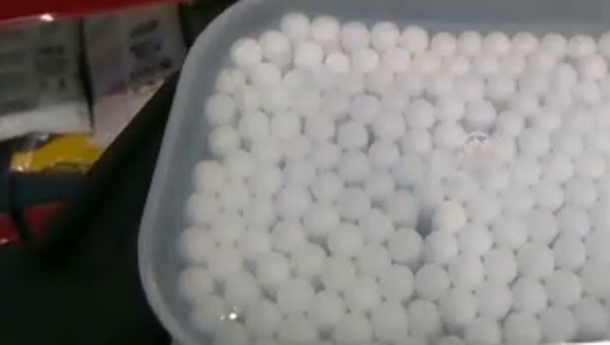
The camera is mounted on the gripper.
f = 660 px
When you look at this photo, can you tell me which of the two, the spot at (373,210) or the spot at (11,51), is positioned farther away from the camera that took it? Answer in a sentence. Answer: The spot at (11,51) is further away.
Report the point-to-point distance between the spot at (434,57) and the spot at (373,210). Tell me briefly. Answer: Roughly 2.4 centimetres in a straight line.
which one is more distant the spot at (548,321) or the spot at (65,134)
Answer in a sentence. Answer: That's the spot at (65,134).
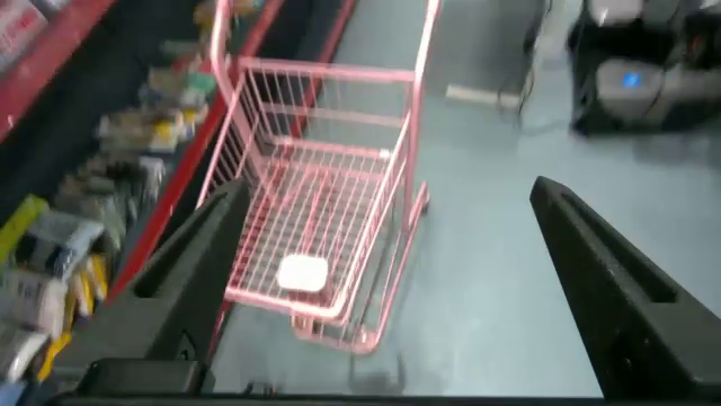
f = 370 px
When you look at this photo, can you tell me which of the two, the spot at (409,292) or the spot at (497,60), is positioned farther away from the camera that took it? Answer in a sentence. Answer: The spot at (497,60) is further away.
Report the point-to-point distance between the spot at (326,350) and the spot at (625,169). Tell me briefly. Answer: Roughly 126.2 centimetres in a straight line.
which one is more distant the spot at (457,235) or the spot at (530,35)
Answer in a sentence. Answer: That's the spot at (530,35).
